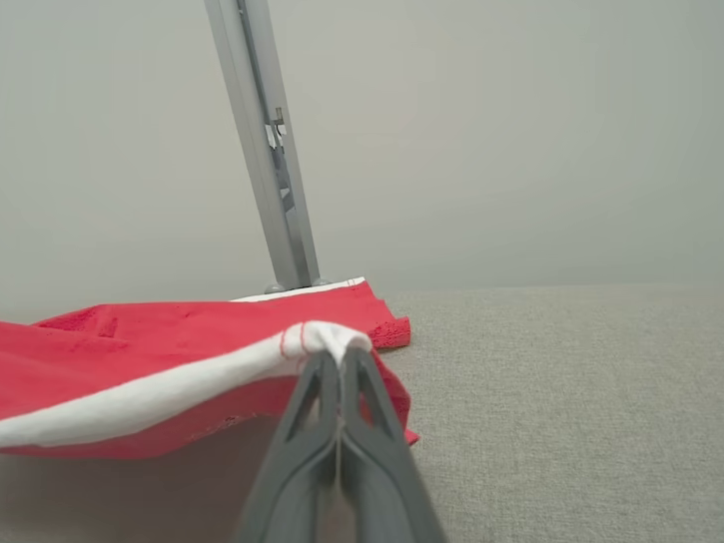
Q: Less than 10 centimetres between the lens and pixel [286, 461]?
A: Yes
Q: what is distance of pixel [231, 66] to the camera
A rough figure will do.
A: 67 centimetres
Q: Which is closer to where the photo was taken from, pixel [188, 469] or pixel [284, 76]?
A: Pixel [188, 469]
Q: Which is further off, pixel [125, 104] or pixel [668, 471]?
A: Pixel [125, 104]
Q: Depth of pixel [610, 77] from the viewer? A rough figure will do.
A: 60 centimetres
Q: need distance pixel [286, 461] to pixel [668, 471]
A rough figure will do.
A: 24 centimetres
